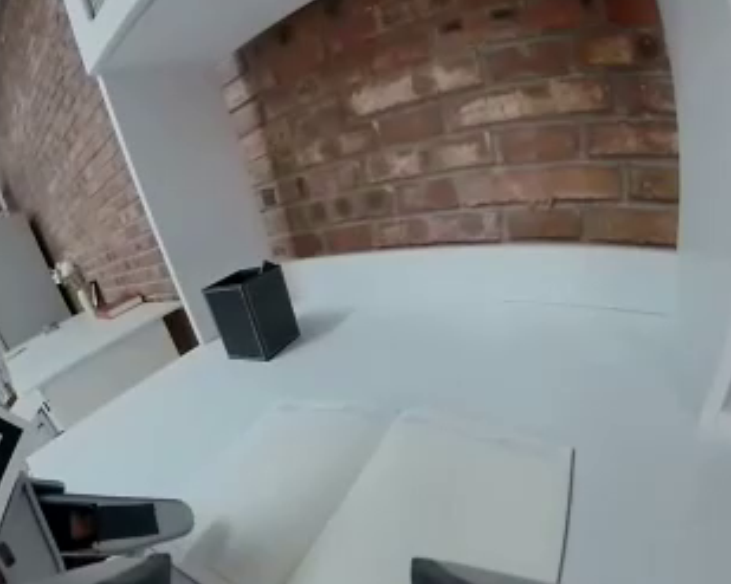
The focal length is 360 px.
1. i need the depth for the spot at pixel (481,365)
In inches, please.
15.3 in
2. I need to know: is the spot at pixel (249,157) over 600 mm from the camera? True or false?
true
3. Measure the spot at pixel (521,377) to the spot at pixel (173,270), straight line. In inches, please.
21.4 in
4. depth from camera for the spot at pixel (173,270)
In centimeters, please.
56.9 cm
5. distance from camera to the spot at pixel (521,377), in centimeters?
35.3 cm
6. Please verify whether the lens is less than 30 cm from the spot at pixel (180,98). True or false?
false
